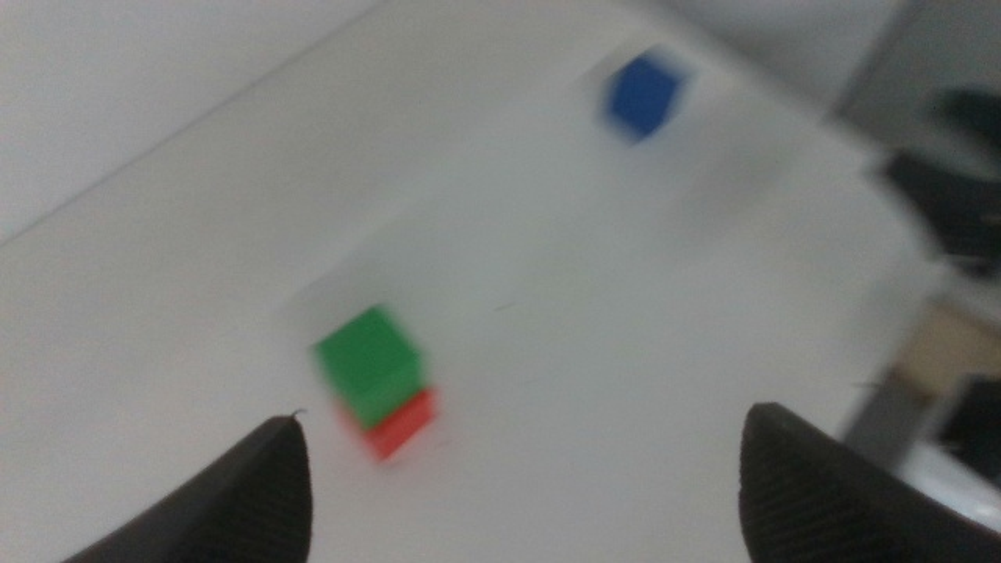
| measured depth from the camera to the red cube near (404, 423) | 48.2 cm |
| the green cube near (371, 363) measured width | 5.0 cm |
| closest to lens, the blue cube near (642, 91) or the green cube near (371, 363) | the green cube |
